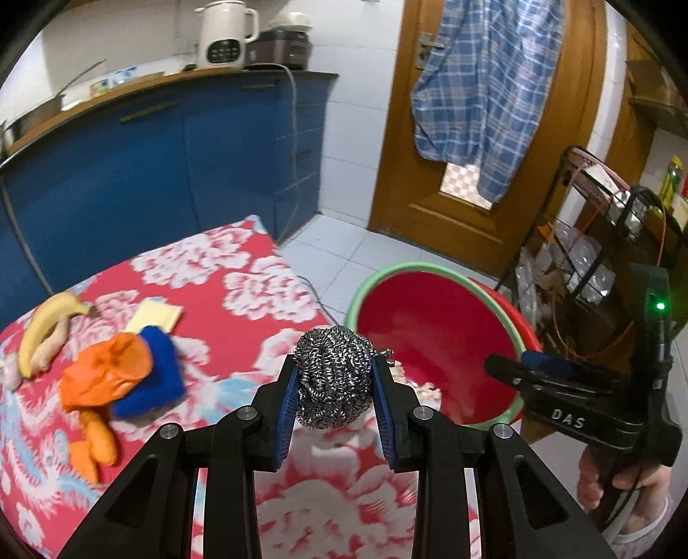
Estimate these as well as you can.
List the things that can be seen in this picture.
Metal scrubber, gripper, floral tablecloth, banana, orange and blue items, yellow square, red and green basin, blue cabinets, wooden door, checked cloth, rack, hand

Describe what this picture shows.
A black gripper holds a ball of metal scouring wire near a table with a red floral cover, in a kitchen with blue cabinets and a wooden door.

Please determine how far apart the wooden door @ x=473, y=194 and the steel wool scrubber @ x=333, y=376 are.
Approx. 120.4 cm.

Camera distance of the yellow sponge @ x=157, y=316?
Approx. 22.6 cm.

I'm trying to figure out if the blue cloth @ x=159, y=370 or the steel wool scrubber @ x=333, y=376 is closer to the camera. Which?
The steel wool scrubber.

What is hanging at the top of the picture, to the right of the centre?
It is a blue and white checked cloth hanging over a wooden door.

